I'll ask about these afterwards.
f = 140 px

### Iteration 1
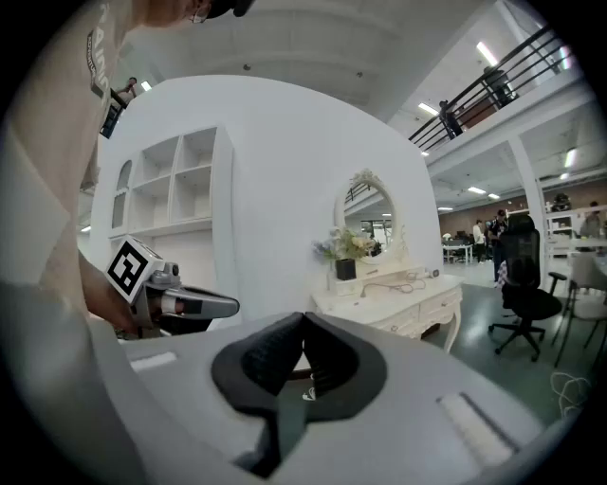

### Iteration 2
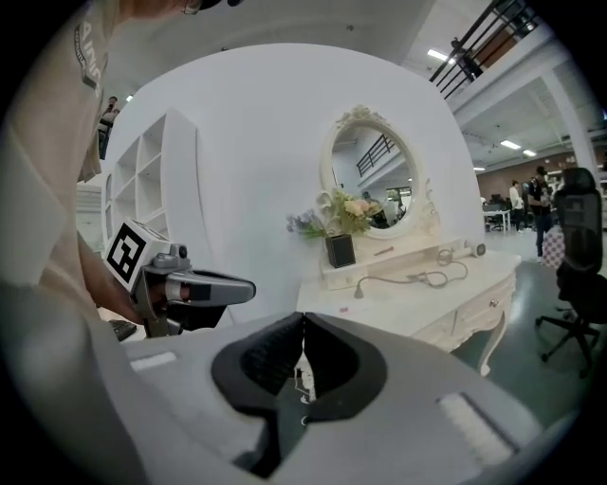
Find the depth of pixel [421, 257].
574 millimeters.
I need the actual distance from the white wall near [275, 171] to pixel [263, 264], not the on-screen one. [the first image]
672 millimeters.
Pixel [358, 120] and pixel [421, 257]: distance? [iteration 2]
769 millimeters.
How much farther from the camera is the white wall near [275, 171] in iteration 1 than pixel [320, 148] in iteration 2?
299 millimeters.
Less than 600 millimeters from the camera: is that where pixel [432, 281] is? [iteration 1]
No.
